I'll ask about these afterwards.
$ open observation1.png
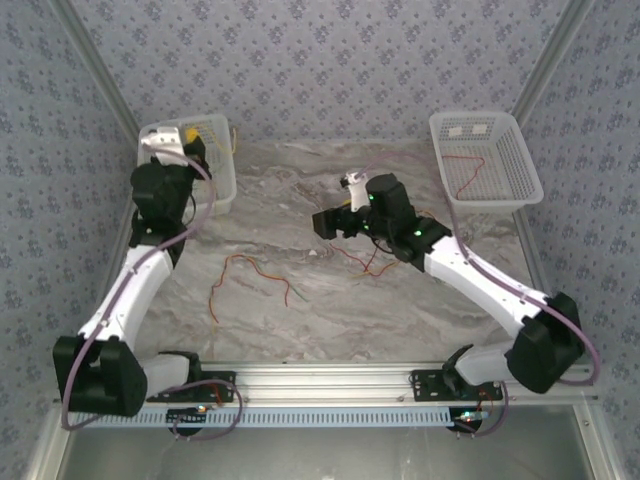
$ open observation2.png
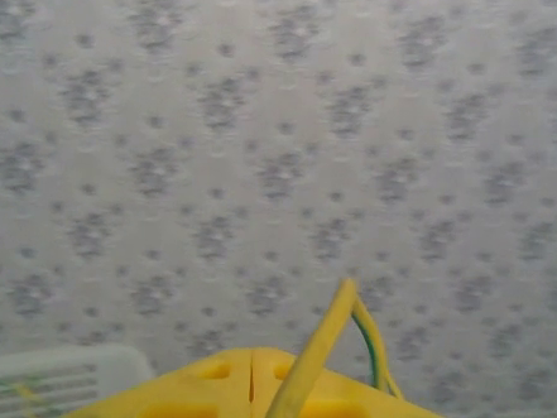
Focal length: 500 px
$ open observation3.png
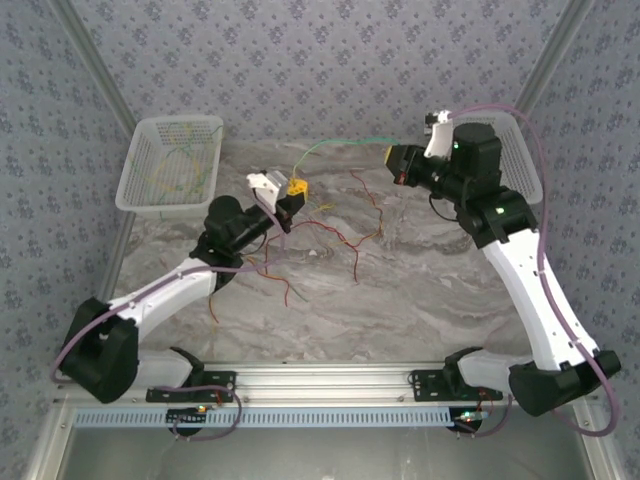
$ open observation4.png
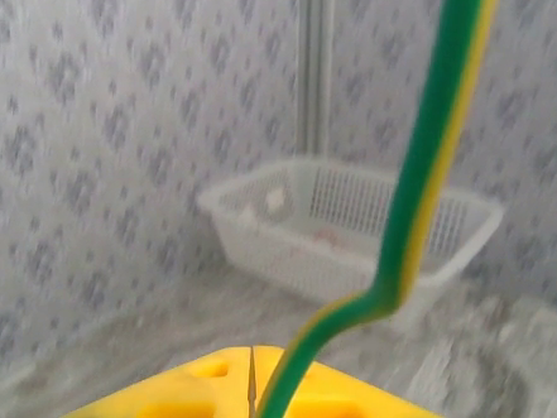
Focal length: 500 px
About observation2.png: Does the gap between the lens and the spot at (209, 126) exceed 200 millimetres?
Yes
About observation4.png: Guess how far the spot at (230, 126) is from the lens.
720 millimetres, roughly.
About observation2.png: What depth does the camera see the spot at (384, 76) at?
It's 448 millimetres away.
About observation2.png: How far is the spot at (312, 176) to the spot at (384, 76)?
About 111 millimetres, straight-line.
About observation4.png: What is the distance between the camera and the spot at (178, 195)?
Close to 673 millimetres.
